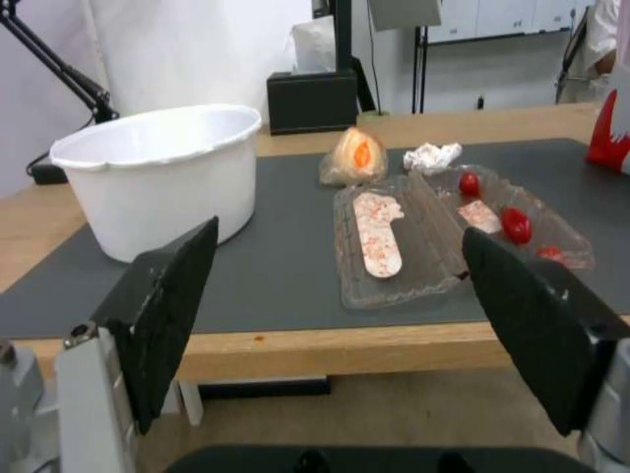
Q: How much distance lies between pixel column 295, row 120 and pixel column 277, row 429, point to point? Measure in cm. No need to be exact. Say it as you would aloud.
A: Eighty-two centimetres.
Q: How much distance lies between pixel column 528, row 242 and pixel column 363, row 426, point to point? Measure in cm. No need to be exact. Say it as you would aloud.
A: Ninety-five centimetres.
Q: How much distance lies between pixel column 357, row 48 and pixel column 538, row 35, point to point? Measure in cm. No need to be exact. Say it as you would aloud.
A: One hundred sixty-six centimetres.
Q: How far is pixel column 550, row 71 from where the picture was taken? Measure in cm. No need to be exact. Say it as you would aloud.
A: Three hundred centimetres.
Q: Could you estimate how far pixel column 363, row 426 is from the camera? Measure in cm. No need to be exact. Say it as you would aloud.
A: One hundred twelve centimetres.
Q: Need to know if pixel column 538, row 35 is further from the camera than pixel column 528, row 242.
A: Yes.
